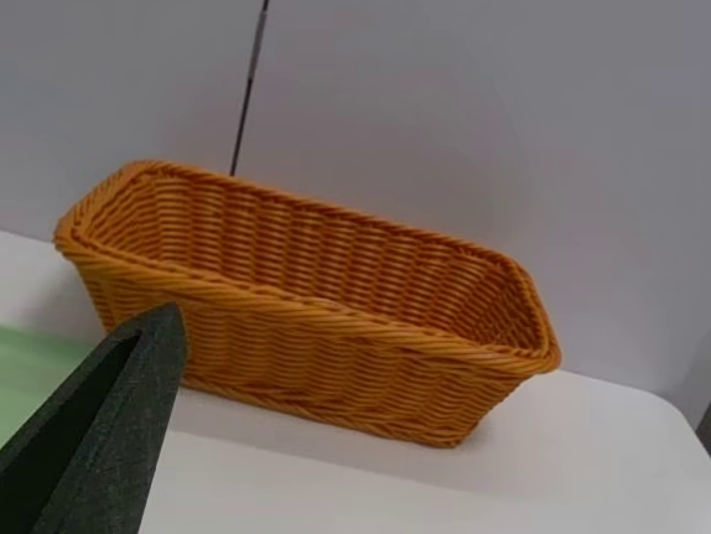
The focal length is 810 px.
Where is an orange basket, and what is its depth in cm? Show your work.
Location: (367, 323)
Endpoints: (54, 240), (543, 372)
Apparent size = √((543 - 54)² + (372 - 240)²) = 507 px
Actual size ≈ 27.1 cm
Depth = focal length × actual size / apparent size = 810 × 27.1 / 507 = 43.3 cm
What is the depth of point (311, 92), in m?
0.567
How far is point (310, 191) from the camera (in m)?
0.602
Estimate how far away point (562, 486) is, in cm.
51.5
